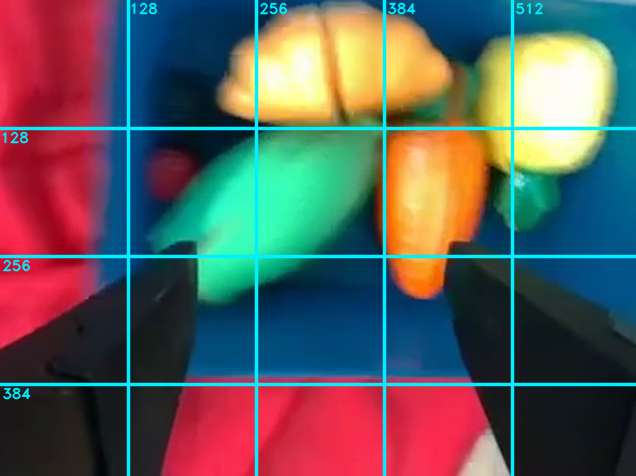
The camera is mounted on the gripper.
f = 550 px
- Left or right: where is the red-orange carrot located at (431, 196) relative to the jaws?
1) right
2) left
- 1
